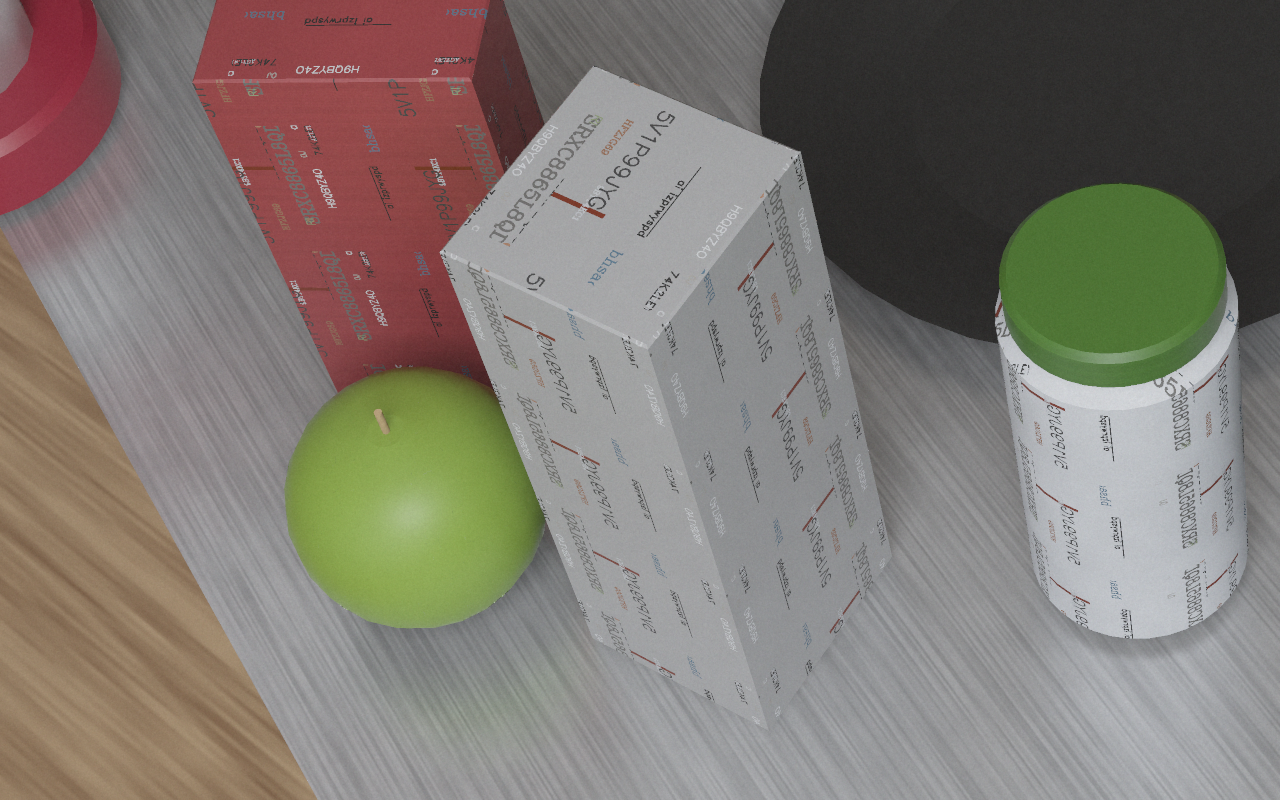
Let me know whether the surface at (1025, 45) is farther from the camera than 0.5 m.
yes

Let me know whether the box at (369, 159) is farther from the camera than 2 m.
no

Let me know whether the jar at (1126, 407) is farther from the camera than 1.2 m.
no

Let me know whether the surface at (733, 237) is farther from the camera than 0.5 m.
yes

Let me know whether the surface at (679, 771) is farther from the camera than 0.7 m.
yes

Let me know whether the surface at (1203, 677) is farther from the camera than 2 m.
no

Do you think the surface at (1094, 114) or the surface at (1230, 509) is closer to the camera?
surface at (1230, 509)

